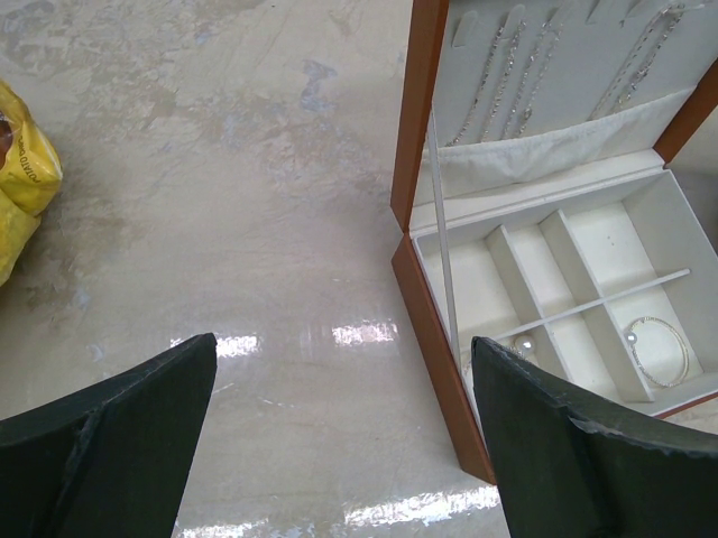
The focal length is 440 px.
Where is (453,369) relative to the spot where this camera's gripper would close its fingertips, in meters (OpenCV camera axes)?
(0.065, 0.039, 0.137)

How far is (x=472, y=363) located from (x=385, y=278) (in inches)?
8.35

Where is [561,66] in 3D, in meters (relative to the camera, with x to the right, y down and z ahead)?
(0.111, -0.117, 0.246)

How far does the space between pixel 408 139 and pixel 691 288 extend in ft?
0.89

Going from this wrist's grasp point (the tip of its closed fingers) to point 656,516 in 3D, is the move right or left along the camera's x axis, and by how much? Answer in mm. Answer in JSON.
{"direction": "right", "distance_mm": 47}

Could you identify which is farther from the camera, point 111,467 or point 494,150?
point 494,150

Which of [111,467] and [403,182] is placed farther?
[403,182]

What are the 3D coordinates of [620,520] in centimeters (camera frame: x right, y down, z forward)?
(3.8, 3.7, 6.4)

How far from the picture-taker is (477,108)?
0.25 m

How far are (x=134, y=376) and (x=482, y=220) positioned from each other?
0.26 m

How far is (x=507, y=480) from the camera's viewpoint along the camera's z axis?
0.367ft

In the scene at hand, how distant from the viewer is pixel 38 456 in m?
0.07

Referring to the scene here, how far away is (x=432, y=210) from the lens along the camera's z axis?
0.31 m

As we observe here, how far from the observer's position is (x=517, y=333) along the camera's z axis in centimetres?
34.2

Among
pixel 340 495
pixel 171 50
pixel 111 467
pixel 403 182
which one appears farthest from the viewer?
pixel 171 50

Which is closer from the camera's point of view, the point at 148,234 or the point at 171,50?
the point at 148,234

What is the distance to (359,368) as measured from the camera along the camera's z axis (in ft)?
1.10

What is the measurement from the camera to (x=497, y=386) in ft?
0.39

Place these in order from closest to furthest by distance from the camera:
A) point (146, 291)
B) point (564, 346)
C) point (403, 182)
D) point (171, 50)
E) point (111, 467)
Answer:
point (111, 467) < point (403, 182) < point (146, 291) < point (564, 346) < point (171, 50)

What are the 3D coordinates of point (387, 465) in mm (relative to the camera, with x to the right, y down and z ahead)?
(16, 141, 317)

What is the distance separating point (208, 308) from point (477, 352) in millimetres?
250

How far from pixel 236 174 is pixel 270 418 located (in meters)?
0.20

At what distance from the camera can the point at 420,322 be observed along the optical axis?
1.069 ft

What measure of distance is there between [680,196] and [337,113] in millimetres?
290

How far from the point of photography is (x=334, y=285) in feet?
1.15

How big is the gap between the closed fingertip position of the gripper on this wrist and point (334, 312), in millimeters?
197

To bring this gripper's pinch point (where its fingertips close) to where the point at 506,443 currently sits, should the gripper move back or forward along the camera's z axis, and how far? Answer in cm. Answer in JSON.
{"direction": "back", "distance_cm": 3.6}
